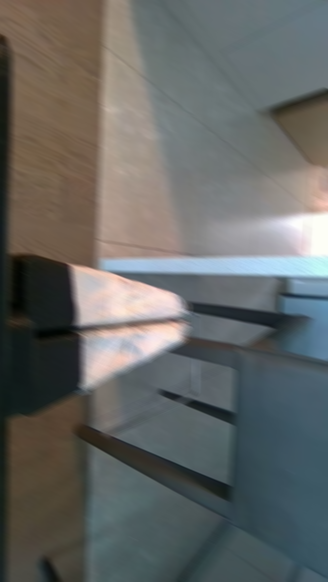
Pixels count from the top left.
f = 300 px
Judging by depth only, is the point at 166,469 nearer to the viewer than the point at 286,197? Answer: yes
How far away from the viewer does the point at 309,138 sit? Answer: 230 centimeters
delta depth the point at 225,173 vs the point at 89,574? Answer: 55 centimeters
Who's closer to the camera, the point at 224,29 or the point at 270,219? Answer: the point at 224,29
